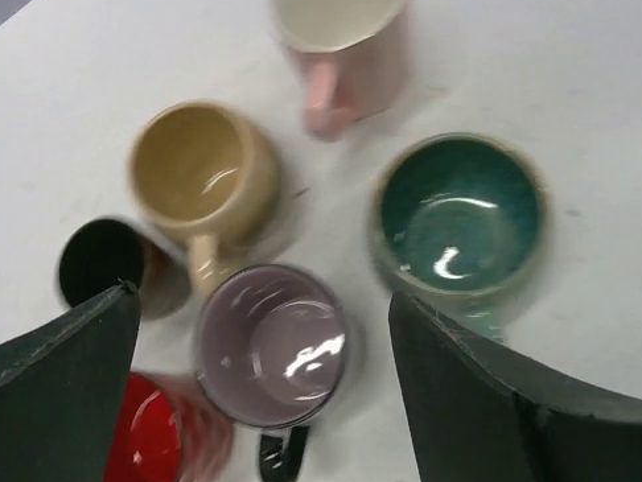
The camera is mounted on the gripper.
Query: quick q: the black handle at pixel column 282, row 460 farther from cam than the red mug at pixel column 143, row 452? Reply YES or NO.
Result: NO
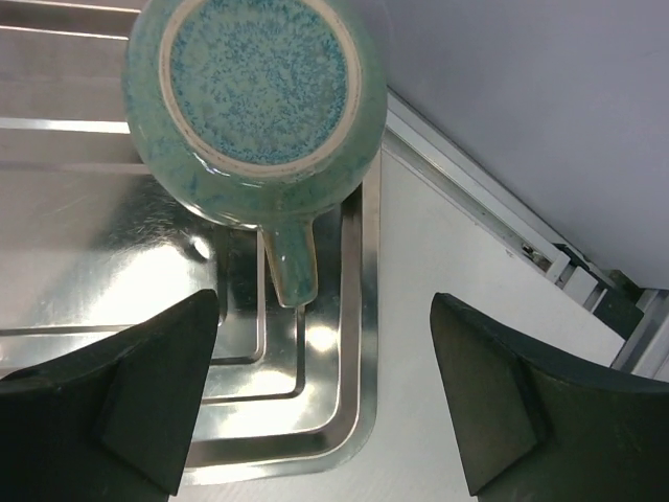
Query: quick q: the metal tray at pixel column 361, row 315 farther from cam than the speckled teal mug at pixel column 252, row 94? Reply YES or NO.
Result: YES
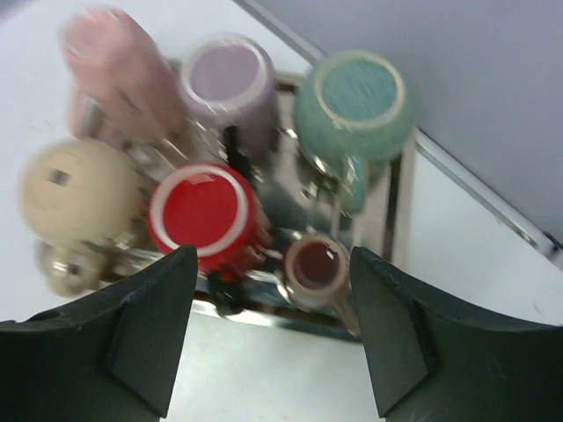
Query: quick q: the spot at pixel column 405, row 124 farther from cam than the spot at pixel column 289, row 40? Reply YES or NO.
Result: NO
